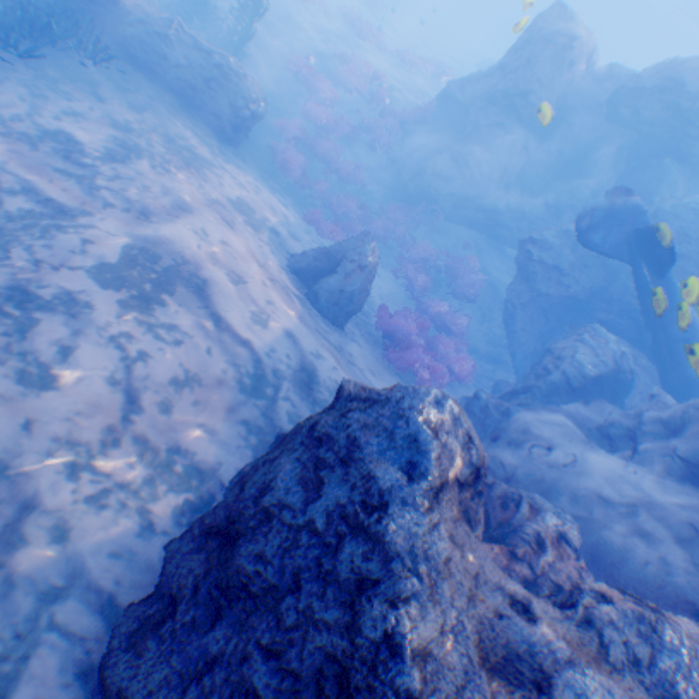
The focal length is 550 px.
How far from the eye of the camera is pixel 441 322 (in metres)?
16.9

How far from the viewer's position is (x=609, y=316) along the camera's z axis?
15.2 metres

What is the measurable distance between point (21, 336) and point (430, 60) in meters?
33.0

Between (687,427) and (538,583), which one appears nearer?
(538,583)

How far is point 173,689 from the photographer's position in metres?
3.82

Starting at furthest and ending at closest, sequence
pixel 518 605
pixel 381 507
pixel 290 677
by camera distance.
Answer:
1. pixel 518 605
2. pixel 381 507
3. pixel 290 677

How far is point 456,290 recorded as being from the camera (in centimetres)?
1847

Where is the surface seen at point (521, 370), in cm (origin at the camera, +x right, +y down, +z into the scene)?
(513, 56, 1617)

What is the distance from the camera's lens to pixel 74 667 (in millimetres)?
4512

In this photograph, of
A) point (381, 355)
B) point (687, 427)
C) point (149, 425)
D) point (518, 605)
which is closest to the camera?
point (518, 605)

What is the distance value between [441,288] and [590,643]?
14969 millimetres

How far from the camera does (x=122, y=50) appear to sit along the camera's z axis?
14377mm

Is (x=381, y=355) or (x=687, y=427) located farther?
(x=381, y=355)

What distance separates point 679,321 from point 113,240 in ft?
29.9

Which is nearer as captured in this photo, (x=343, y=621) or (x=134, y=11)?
(x=343, y=621)

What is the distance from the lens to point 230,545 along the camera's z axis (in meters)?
4.24

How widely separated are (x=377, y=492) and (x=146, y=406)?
3525 mm

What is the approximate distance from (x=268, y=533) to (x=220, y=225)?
7.08m

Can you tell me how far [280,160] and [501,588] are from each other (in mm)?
16101

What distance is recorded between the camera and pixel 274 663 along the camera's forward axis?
3726 millimetres

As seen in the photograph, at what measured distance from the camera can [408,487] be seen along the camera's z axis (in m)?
4.22

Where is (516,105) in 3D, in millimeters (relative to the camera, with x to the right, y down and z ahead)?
(6318, -9225, 19376)

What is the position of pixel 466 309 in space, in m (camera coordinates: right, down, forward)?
(4.02, -1.44, 18.40)
